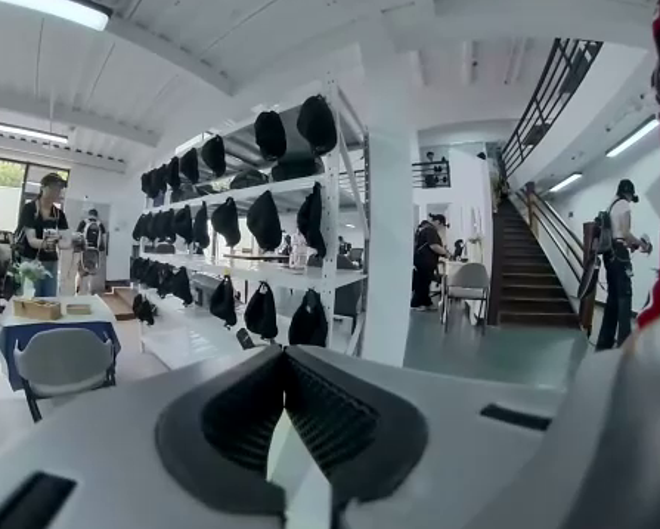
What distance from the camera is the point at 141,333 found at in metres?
1.70

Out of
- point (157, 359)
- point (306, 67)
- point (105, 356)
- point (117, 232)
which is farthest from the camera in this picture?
point (117, 232)

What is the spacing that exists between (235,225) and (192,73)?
5.409 feet

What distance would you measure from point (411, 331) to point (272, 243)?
2.21 metres

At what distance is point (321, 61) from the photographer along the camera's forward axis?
4.362 ft

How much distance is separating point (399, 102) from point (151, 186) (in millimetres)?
1975

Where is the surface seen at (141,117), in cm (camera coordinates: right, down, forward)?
(-248.8, -199.5, 191.2)

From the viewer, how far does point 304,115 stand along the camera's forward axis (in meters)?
0.75

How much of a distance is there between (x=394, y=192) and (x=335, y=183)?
0.50 meters

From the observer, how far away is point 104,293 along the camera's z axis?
9.048ft

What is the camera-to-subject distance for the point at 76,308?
855 mm

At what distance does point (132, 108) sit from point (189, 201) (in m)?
2.23

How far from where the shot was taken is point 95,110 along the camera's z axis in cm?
142.7

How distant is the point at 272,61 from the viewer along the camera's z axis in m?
1.48

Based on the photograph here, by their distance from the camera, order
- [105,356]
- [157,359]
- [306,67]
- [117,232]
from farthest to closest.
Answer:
[117,232], [157,359], [306,67], [105,356]

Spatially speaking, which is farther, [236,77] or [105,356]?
[236,77]

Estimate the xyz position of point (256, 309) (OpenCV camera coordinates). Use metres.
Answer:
(-0.311, 0.201, 0.920)

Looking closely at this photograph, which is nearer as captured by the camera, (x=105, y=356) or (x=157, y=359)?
(x=105, y=356)

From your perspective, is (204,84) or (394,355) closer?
(394,355)

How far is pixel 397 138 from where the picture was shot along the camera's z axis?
1159 millimetres

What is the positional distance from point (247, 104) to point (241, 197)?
1459mm

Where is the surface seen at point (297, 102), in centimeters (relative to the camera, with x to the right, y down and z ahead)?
(-11.7, -72.7, 84.3)

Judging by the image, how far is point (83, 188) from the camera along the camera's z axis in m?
2.36
